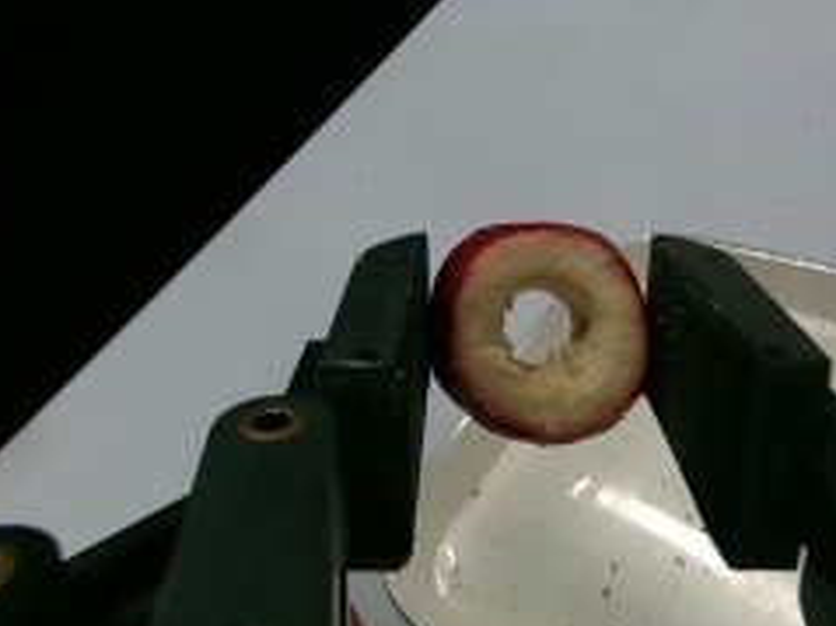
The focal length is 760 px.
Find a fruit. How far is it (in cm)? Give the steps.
Position in the image: (554, 400)
Edge pixels: (538, 222), (538, 442)
Size in pixels = 442 - 222 = 220 px
Real size ~ 2.4 cm
Depth = focal length * real size / size in pixels = 760 * 2.4 / 220 = 8.3 cm
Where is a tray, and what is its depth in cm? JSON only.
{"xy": [564, 571], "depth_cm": 21.7}
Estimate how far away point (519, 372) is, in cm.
8.3
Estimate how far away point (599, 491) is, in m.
0.229
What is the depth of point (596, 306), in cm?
8.2
